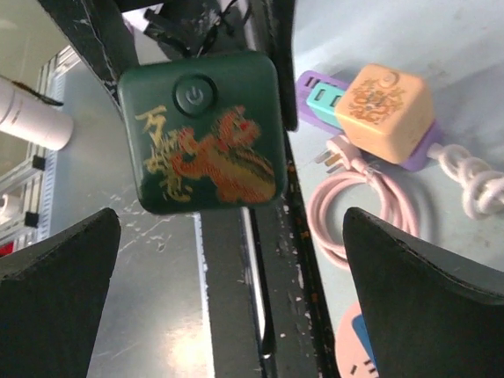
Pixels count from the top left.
Seen from the camera, is the motion left or right when the hand shifts sideways from where the green cube socket at (201,103) is to where the blue cube socket at (325,96) is?
right

Rebuilding this photo as paper cutout layers, should the blue cube socket at (325,96) be placed behind the green cube socket at (201,103)?
yes

Suppose the green cube socket at (201,103) and the blue cube socket at (325,96) swapped spots. In the image, which side of the blue cube socket at (325,96) would the green cube socket at (201,103) then be on: left or right?
right

Rebuilding this photo as paper cutout layers, should the blue cube socket at (325,96) be placed in front of the green cube socket at (201,103)?
no

